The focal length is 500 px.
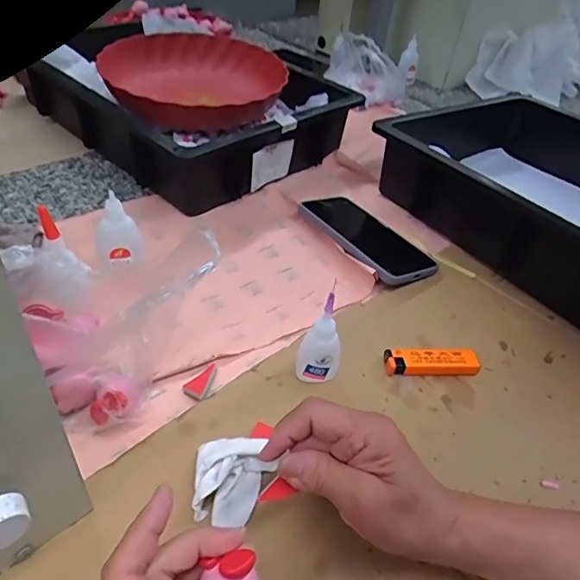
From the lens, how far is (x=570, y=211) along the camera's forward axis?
2.473 ft

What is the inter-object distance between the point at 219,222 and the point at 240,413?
265 mm

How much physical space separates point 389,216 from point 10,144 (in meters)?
0.51

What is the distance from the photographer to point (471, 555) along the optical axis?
11.22 inches

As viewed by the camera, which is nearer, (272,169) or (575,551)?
(575,551)

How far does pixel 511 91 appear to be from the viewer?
1001mm

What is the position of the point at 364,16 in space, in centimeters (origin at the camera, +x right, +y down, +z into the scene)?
(15.0, -54.8, 100.1)

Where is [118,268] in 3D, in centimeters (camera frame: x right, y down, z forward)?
(-16.8, -2.1, 48.9)

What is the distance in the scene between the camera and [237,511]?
32.6 centimetres

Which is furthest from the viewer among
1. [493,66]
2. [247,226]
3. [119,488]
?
[493,66]

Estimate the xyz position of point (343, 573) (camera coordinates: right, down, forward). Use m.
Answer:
(0.032, 0.173, 0.304)

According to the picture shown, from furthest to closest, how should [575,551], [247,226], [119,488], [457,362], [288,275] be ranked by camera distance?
1. [247,226]
2. [288,275]
3. [457,362]
4. [119,488]
5. [575,551]

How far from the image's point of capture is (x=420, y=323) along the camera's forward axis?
1.573 feet

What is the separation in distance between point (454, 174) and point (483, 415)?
25.4 centimetres

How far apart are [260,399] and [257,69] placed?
1.706 feet

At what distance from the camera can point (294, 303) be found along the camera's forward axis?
19.16 inches

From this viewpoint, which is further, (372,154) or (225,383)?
(372,154)

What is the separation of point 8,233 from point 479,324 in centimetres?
47.1

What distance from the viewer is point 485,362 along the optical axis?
17.93 inches

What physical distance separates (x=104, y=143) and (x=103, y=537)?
51.3cm

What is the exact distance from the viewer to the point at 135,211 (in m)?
0.58

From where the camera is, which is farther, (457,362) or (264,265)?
(264,265)

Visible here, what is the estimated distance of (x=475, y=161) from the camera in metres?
0.78
